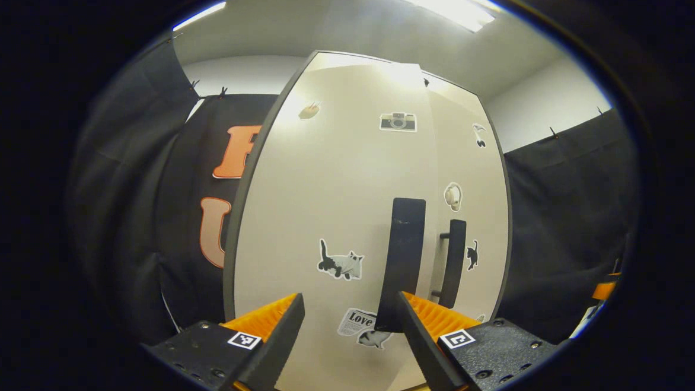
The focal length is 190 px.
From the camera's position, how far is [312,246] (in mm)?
217

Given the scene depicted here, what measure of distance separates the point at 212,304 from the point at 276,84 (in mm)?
1596

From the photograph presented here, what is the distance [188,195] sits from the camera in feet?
2.029

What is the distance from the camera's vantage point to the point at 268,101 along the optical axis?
0.791 m

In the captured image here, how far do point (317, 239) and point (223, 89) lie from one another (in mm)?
1210

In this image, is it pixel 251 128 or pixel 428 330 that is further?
pixel 251 128

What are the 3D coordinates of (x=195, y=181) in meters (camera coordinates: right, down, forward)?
(-0.669, -0.077, 0.636)

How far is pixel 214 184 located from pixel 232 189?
0.100 m

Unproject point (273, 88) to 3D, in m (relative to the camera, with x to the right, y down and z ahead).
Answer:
(-0.546, -0.896, 1.104)

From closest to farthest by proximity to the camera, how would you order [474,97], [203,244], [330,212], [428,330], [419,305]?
[428,330]
[419,305]
[330,212]
[474,97]
[203,244]

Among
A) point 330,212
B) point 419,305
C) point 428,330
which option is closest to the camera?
point 428,330

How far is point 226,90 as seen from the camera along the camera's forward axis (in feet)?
2.621

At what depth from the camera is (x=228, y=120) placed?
73.3 centimetres

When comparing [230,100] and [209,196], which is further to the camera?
[230,100]

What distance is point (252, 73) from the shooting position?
1085mm

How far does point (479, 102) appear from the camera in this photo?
0.395 m

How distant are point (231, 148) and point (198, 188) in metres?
0.244

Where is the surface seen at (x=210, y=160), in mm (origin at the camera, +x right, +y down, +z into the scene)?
(-606, -183, 670)

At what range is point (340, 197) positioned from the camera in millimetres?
235

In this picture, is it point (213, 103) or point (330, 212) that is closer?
point (330, 212)

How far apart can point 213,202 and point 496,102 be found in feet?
7.305

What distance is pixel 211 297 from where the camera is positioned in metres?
0.558

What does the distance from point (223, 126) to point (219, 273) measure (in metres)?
0.752
